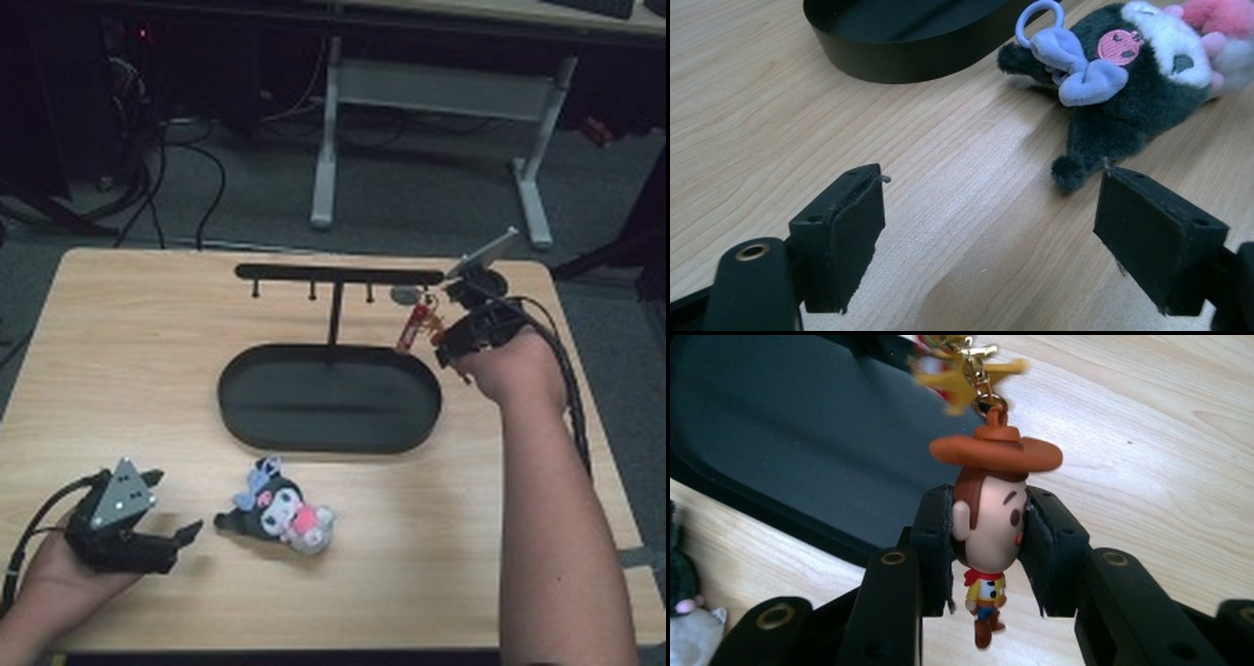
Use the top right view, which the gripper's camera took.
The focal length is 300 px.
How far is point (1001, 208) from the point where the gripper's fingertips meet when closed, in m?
0.035

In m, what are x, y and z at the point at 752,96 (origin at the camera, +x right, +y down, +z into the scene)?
(-0.148, -0.049, 0.209)

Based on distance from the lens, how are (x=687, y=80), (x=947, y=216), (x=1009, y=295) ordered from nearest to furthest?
(x=1009, y=295)
(x=947, y=216)
(x=687, y=80)

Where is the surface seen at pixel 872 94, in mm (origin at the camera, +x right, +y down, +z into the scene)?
(-60, -47, 199)

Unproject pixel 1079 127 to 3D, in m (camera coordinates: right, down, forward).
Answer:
(0.054, -0.018, 0.138)

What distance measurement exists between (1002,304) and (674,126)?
0.774ft

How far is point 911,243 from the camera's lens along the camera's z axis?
13.9cm

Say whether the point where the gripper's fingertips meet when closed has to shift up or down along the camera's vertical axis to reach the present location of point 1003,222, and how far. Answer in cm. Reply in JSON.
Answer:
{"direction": "down", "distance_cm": 1.9}

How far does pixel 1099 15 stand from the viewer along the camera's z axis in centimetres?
14.6

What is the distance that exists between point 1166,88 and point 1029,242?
0.288 feet

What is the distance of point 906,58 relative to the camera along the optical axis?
0.186 meters

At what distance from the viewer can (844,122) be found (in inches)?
7.33

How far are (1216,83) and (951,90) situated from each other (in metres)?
0.137

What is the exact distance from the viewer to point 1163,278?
69 mm

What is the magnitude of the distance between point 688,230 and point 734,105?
0.306 ft

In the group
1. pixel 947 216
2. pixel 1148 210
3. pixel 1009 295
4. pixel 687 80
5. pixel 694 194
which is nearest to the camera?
pixel 1148 210

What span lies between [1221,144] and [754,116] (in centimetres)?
27.6

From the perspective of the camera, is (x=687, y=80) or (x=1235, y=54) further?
(x=687, y=80)

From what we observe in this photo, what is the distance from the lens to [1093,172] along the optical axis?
13.4 cm

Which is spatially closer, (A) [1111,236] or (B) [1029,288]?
(A) [1111,236]

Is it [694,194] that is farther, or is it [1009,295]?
[694,194]

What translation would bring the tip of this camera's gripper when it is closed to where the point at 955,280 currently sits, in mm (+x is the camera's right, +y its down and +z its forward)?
(-12, 42, 14)

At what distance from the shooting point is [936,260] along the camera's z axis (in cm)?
13.3

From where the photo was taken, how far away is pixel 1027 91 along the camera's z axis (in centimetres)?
18.7

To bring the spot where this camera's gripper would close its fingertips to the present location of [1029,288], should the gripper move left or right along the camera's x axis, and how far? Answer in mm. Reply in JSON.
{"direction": "right", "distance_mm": 19}

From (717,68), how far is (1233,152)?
34.5 cm

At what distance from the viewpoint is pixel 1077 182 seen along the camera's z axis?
0.434 ft
